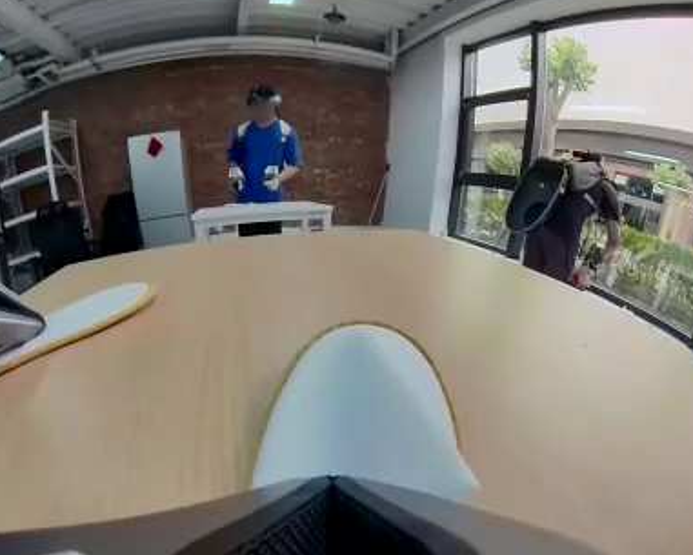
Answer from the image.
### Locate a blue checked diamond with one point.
not in this picture

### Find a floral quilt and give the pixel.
not in the image

### Of pixel column 90, row 373 and pixel column 502, row 206, which lies nearer to the camera?
pixel column 90, row 373

